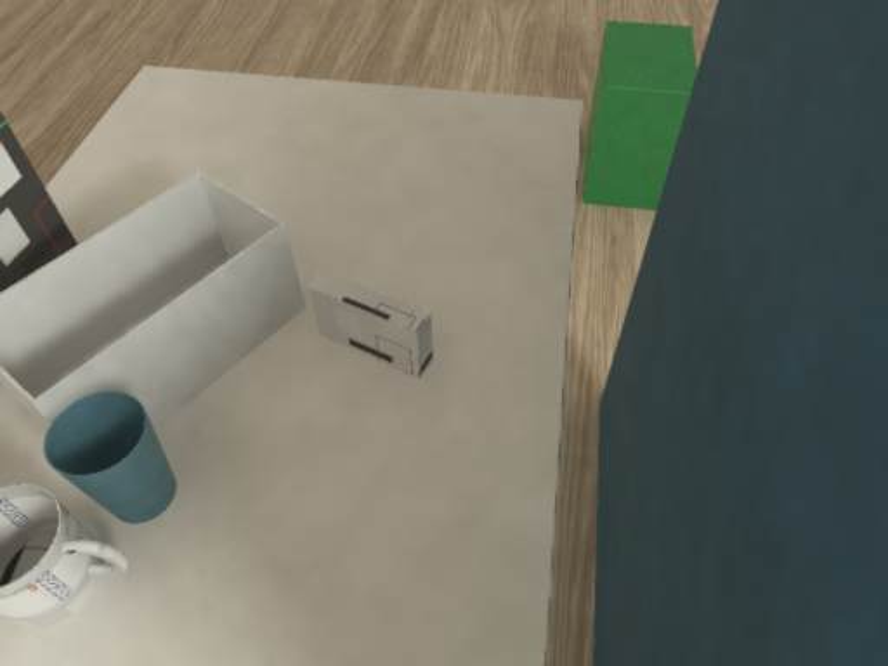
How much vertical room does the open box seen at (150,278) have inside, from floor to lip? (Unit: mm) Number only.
113

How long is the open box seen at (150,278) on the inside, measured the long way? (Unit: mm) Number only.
243

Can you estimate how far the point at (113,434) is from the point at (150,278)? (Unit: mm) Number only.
188

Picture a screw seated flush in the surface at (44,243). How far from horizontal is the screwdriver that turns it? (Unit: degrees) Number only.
0

